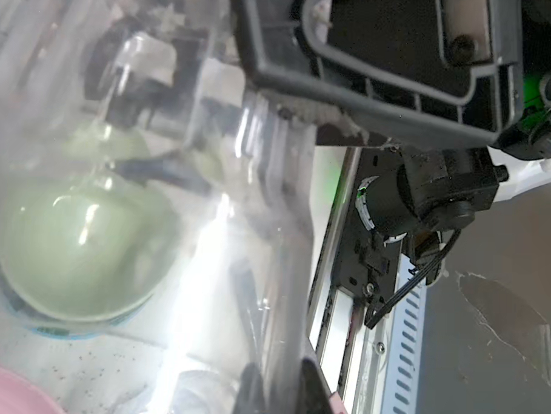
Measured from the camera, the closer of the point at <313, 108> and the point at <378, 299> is the point at <313, 108>.
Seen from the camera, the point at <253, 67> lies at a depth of 73 millimetres.
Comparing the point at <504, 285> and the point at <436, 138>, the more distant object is the point at <504, 285>.
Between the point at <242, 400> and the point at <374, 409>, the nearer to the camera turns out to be the point at <242, 400>.
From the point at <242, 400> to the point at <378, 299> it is 359 millimetres.
